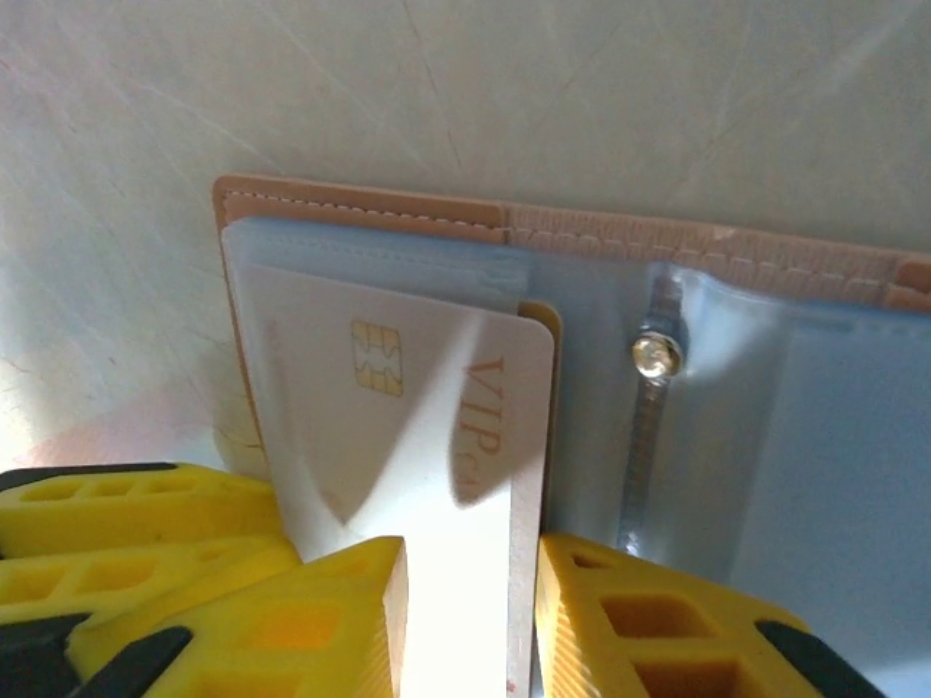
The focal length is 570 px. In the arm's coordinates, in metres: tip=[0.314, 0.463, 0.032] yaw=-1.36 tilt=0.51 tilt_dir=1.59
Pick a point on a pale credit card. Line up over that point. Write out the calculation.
Pale credit card: at (402, 406)
Where the gripper would land: (472, 560)
Error right in the image ~ -0.012 m
Error up in the image ~ 0.027 m
Image right, in the arm's axes = (cos(yaw), sin(yaw)) = (cos(-1.36), sin(-1.36)) = (0.209, -0.978)
Image up, in the arm's axes = (-sin(yaw), cos(yaw)) = (0.978, 0.209)
Move = error right * image right + error up * image up = -0.012 * (0.209, -0.978) + 0.027 * (0.978, 0.209) = (0.024, 0.017) m
Target = tip + move = (0.314, 0.463) + (0.024, 0.017) = (0.338, 0.480) m
Distance to move = sqrt(0.024**2 + 0.017**2) = 0.029 m
Already lined up (within 0.02 m)? 0.029 >= 0.02, so no
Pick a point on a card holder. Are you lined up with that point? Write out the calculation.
Card holder: at (764, 471)
Where the gripper would land: (472, 560)
Error right in the image ~ 0.039 m
Error up in the image ~ 0.023 m
Image right, in the arm's axes = (cos(yaw), sin(yaw)) = (cos(-1.36), sin(-1.36)) = (0.209, -0.978)
Image up, in the arm's axes = (-sin(yaw), cos(yaw)) = (0.978, 0.209)
Move = error right * image right + error up * image up = 0.039 * (0.209, -0.978) + 0.023 * (0.978, 0.209) = (0.031, -0.033) m
Target = tip + move = (0.314, 0.463) + (0.031, -0.033) = (0.345, 0.430) m
Distance to move = sqrt(0.031**2 + (-0.033)**2) = 0.045 m
Lined up (within 0.02 m)? 0.045 >= 0.02, so no
